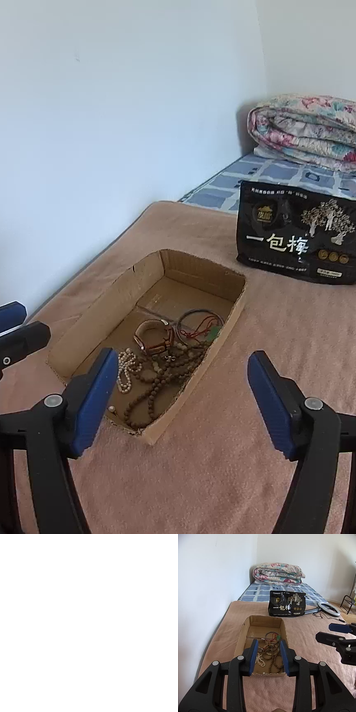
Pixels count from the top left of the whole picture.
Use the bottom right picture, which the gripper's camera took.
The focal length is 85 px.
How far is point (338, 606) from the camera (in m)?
1.567
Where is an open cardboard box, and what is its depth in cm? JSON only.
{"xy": [241, 633], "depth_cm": 31.7}
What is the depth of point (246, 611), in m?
0.534
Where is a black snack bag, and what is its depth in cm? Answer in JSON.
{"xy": [286, 605], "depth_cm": 48.9}
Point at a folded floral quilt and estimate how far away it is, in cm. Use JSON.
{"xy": [278, 573], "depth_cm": 102.8}
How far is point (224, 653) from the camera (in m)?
0.289
